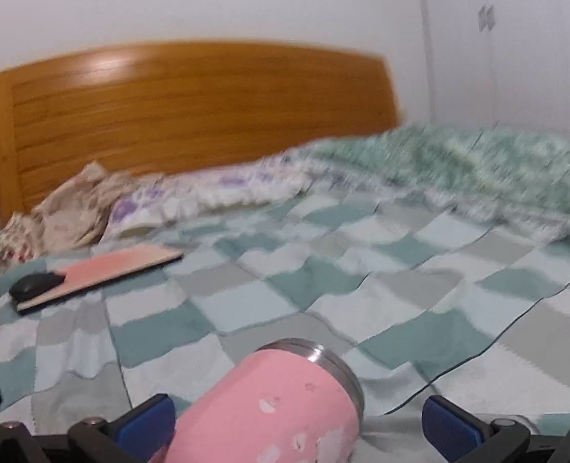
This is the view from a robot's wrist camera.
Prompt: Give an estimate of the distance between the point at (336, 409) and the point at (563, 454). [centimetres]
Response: 12.8 cm

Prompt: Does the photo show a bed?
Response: yes

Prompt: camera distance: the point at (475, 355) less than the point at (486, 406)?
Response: no

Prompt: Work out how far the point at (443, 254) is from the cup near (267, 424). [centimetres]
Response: 48.1 cm

